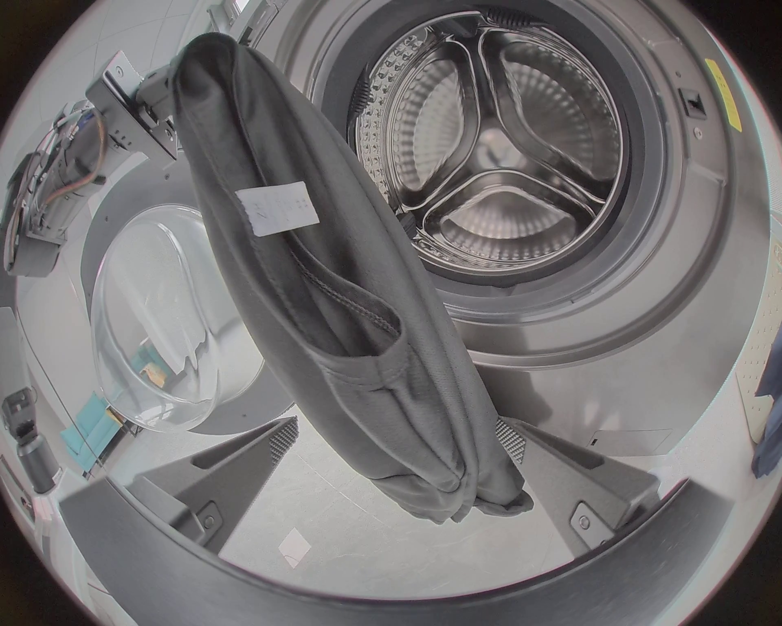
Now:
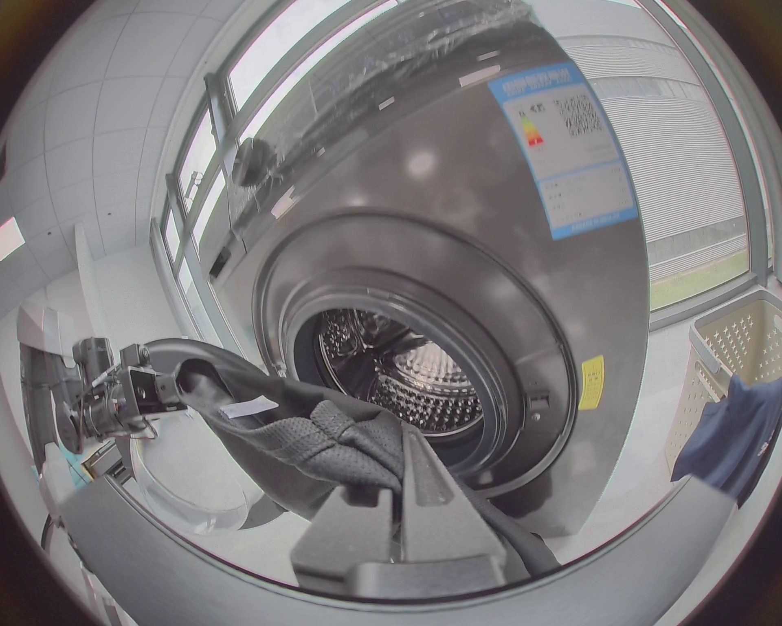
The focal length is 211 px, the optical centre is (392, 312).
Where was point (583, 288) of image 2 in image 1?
out of view
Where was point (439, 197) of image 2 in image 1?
out of view
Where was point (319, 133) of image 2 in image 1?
out of view
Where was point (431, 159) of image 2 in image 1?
out of view
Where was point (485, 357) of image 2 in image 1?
moved
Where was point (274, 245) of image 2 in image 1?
out of view
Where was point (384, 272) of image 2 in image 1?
out of view
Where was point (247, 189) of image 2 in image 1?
out of view
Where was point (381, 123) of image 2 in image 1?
out of view
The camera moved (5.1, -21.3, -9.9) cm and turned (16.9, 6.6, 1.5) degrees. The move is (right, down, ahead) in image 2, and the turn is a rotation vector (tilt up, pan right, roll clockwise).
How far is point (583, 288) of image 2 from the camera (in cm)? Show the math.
Match in image 1: out of view, so can't triangulate
Depth by eye ~ 11.4 cm
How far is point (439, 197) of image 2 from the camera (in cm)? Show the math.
Match in image 1: out of view, so can't triangulate
Depth by eye ~ 13.5 cm
